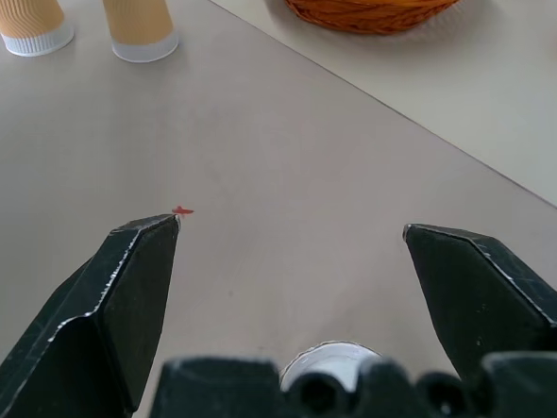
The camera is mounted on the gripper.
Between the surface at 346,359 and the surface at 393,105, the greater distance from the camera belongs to the surface at 393,105.
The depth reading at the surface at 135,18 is 13.7 in.
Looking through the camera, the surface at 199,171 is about 11.8 in away.
